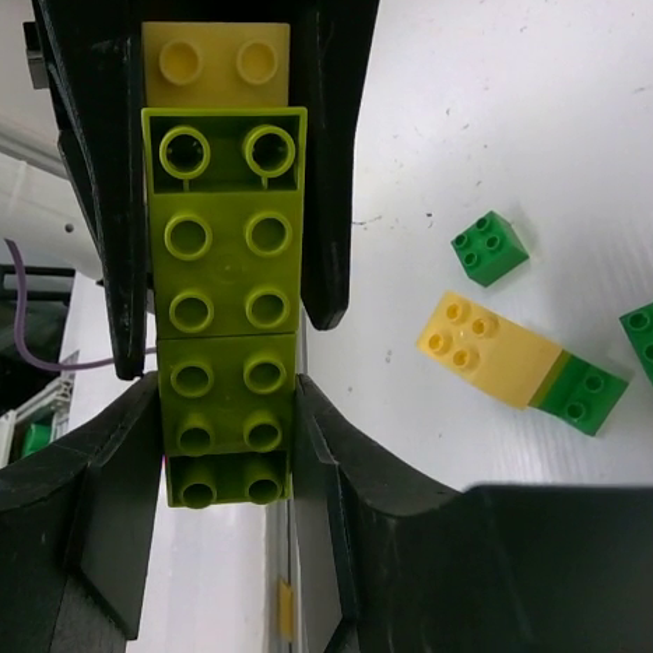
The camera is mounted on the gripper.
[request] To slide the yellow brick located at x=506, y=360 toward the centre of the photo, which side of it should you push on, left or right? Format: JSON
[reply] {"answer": "right"}
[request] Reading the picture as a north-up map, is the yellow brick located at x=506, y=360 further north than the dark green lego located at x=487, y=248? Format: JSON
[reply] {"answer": "no"}
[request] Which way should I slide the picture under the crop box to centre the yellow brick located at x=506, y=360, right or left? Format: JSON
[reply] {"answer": "left"}
